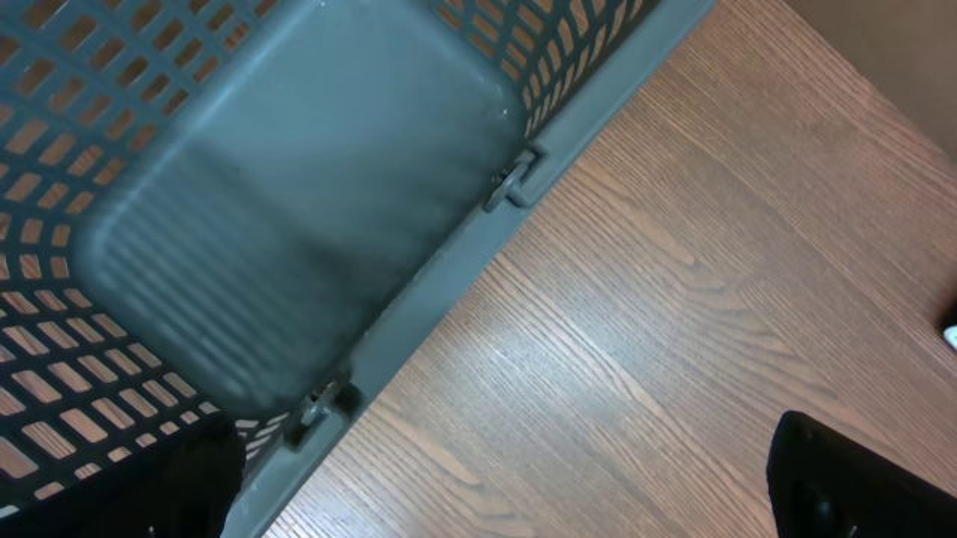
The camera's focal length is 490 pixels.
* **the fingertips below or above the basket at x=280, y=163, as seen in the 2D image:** below
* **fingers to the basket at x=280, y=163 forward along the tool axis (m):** 0.359
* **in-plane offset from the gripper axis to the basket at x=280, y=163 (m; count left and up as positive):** (+0.180, -0.032)
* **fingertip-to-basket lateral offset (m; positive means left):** +0.180
